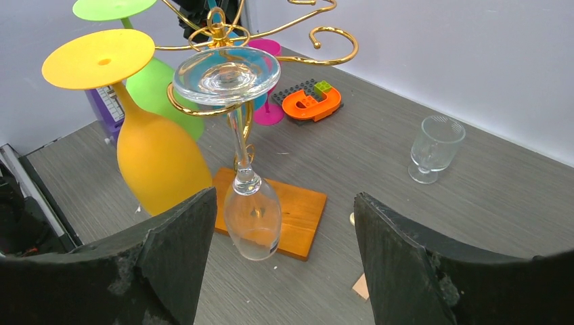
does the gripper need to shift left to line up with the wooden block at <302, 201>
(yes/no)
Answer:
No
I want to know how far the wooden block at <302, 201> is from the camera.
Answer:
About 50.6 cm
